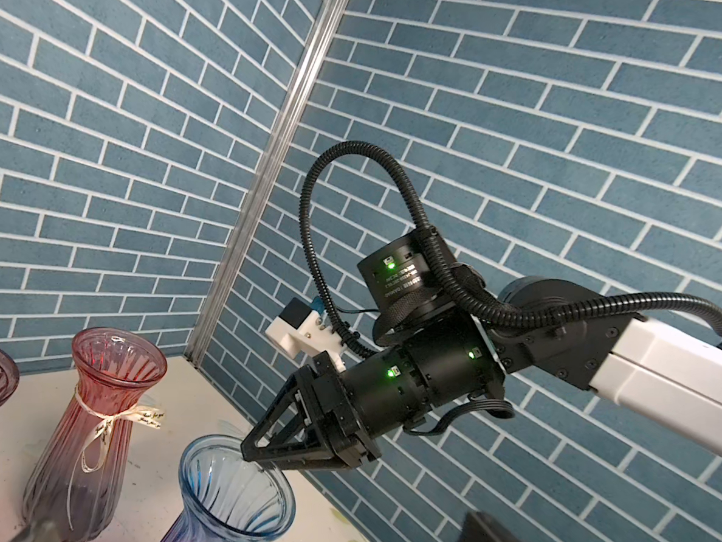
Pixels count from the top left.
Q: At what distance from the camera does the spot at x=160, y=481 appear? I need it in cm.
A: 52.9 centimetres
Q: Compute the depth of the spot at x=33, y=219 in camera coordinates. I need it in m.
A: 0.495 metres
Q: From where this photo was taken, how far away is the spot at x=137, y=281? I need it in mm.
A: 703 millimetres
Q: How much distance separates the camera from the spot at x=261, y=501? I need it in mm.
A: 314 millimetres
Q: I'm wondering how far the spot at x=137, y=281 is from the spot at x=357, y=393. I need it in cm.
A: 58.2 centimetres
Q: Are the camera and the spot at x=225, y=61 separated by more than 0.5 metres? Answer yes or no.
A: Yes
